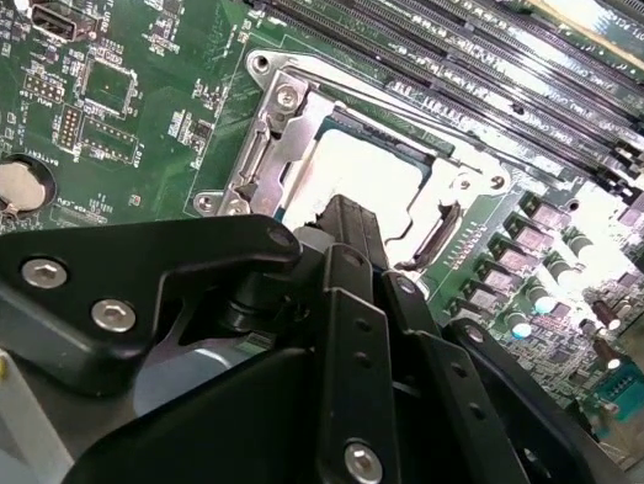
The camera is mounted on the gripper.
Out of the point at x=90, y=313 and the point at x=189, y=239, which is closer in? the point at x=90, y=313
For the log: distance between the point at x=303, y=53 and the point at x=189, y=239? approx. 9 centimetres
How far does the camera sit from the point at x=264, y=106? approx. 17 centimetres
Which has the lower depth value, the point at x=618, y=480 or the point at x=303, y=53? the point at x=618, y=480
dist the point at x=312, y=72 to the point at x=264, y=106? approx. 2 centimetres
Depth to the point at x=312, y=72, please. approx. 16 centimetres
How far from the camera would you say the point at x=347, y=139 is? approx. 17 centimetres
